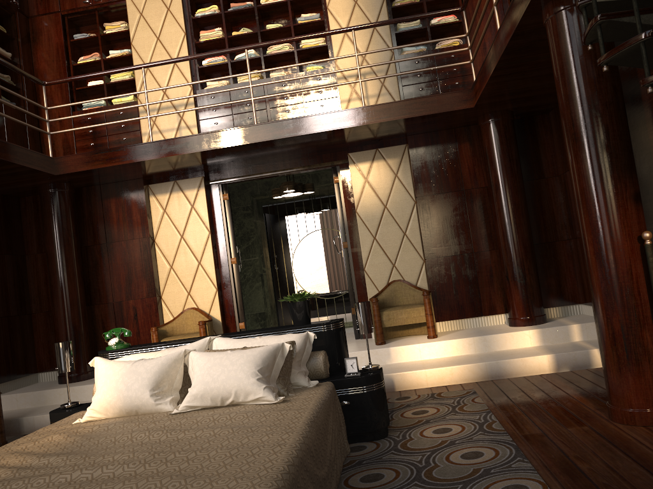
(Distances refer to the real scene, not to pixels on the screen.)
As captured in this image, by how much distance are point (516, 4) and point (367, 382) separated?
2.28 metres

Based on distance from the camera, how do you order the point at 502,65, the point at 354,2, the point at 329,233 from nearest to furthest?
1. the point at 502,65
2. the point at 354,2
3. the point at 329,233

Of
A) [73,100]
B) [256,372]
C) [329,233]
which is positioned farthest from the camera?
[329,233]

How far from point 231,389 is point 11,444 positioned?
997 millimetres

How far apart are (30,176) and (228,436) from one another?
3987 millimetres

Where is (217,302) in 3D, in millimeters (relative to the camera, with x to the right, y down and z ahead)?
(-1107, 584, 5724)

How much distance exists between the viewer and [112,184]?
5.80 m

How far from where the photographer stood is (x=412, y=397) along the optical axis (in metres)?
4.01

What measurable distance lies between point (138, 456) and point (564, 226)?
453cm

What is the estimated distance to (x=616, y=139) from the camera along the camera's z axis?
283 cm

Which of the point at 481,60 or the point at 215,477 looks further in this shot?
the point at 481,60

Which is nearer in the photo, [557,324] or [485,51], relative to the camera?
[557,324]

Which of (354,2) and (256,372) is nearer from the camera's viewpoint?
(256,372)

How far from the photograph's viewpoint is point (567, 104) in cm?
294

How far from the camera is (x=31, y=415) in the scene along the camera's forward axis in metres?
4.66

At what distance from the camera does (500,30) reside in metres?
3.63

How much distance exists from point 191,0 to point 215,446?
5406mm

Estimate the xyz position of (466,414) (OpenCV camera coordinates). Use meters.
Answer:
(0.83, 1.02, 3.37)

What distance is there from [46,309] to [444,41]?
4.91 metres

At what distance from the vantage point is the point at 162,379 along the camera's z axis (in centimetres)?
277

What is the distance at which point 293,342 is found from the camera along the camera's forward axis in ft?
9.89

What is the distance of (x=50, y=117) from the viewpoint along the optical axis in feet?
19.9

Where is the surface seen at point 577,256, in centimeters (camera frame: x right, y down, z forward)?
(229, 11, 515)
